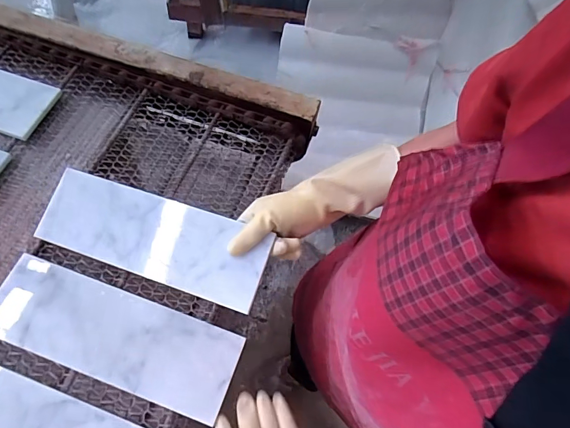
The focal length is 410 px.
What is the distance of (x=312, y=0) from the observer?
1.574 meters

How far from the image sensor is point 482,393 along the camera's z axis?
259 mm

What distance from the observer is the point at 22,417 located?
427mm

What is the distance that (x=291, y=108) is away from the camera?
0.706 metres

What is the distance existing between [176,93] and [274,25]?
1.732m

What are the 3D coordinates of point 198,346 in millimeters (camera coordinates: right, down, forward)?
(-106, 161, 487)

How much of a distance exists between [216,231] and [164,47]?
2.404 m

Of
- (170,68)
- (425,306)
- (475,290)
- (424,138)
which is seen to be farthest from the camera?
(170,68)

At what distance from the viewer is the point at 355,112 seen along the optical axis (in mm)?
1664

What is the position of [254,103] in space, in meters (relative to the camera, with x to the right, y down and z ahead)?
(-0.054, -0.191, 0.707)

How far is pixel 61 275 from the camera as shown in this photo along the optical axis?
51.4 centimetres

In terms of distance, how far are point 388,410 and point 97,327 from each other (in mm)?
347

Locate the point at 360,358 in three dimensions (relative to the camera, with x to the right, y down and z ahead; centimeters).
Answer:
(6.0, 11.5, 32.8)

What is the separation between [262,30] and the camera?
223.4 cm

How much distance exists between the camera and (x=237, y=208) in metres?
0.613

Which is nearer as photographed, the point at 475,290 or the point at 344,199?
the point at 475,290

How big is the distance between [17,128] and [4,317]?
0.989ft

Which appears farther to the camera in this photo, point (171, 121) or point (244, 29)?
point (244, 29)

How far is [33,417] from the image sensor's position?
429 mm

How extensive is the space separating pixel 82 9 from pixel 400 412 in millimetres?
2761

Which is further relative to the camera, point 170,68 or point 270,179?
point 170,68

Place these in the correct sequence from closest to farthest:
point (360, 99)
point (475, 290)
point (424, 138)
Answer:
1. point (475, 290)
2. point (424, 138)
3. point (360, 99)

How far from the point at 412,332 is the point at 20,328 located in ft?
1.513
